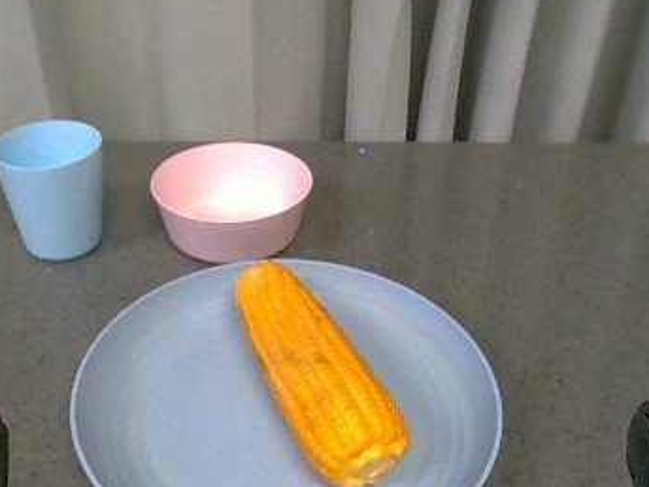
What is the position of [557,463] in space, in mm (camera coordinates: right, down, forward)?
(121, 116, 404)

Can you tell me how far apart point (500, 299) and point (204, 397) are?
0.719 ft

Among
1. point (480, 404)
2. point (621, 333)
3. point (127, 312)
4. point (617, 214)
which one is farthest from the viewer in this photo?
point (617, 214)

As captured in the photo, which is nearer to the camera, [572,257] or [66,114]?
[572,257]

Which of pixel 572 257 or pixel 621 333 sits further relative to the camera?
pixel 572 257

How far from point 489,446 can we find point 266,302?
142mm

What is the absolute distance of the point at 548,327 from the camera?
50.0cm

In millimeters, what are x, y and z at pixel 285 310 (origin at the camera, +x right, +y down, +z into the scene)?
(-22, 37, 419)

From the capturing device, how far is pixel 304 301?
42.8 cm

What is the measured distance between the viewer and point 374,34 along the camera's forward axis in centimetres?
66.0

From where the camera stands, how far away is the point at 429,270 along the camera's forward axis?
1.794 feet

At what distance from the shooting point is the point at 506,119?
2.367 feet

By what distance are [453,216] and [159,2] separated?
30.8cm

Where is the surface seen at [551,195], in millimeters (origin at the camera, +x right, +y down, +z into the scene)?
(190, -40, 655)

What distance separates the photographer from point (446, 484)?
1.211 ft

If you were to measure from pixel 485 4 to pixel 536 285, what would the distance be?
0.893 ft

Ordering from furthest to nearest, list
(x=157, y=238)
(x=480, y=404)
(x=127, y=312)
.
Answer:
(x=157, y=238) → (x=127, y=312) → (x=480, y=404)

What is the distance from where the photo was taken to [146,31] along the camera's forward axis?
665 mm

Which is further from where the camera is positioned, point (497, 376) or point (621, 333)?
point (621, 333)

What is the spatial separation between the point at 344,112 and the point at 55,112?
0.28 m

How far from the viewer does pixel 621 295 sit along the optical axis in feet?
1.76

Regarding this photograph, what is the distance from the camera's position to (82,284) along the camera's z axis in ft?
1.69

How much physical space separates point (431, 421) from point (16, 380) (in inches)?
9.53
